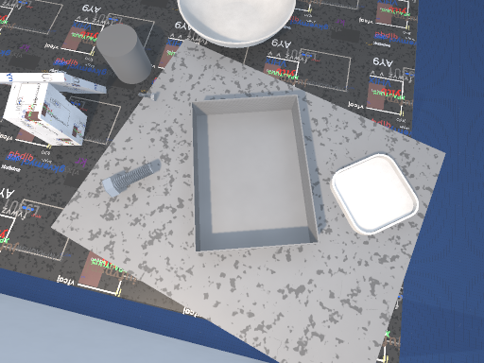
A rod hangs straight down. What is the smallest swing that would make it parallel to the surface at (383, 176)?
90 deg
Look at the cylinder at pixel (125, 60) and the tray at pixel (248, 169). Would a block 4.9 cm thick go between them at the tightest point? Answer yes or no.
yes
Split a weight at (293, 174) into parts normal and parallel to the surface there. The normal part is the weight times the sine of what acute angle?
90 deg
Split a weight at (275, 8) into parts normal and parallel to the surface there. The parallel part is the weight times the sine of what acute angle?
40 deg
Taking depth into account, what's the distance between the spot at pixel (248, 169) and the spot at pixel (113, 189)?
18.0 cm
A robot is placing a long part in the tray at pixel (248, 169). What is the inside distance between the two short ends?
19.7 cm
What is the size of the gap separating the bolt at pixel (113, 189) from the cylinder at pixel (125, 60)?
14.3 cm
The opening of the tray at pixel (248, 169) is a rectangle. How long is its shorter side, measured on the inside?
14.3 cm
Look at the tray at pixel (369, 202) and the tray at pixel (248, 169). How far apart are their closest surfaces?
3.7 cm
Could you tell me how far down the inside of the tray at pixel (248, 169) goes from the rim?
3.6 cm
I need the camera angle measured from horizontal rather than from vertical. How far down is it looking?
75 deg
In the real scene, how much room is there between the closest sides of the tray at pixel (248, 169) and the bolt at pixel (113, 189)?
5.7 cm
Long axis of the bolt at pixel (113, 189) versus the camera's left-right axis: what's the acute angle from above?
27 deg
